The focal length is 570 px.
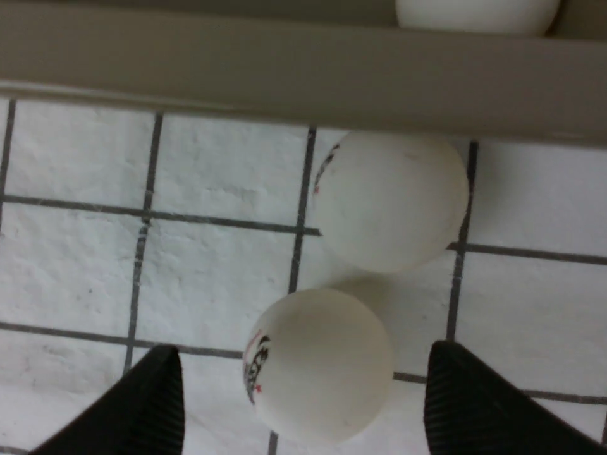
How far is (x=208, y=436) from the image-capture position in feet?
0.567

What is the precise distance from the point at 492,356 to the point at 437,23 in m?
0.094

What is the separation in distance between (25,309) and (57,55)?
11.7cm

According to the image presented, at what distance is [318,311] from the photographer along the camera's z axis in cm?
14.3

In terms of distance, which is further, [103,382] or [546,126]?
[103,382]

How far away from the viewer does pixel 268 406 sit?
0.140 m

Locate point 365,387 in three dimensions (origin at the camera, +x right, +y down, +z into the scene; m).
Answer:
(0.015, 0.039, 0.139)

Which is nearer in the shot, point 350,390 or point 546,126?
point 546,126

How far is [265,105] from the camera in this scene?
0.086m

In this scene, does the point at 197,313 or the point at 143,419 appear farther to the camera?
the point at 197,313

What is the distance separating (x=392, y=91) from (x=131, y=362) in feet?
0.421

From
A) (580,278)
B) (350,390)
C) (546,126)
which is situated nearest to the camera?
(546,126)

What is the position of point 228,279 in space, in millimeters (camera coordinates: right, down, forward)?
(-23, 16, 175)

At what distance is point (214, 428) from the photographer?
173 millimetres

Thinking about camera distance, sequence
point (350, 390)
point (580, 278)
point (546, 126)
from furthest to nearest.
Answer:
1. point (580, 278)
2. point (350, 390)
3. point (546, 126)

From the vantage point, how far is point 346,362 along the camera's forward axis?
0.138 metres

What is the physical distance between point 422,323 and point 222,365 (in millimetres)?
62

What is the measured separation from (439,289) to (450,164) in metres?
0.045

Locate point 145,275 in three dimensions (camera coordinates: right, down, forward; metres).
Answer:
(-0.049, 0.015, 0.176)

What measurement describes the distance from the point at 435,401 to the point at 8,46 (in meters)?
0.095

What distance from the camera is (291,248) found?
175 millimetres

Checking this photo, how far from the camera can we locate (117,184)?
0.583 feet

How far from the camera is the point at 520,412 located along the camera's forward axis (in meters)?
0.086
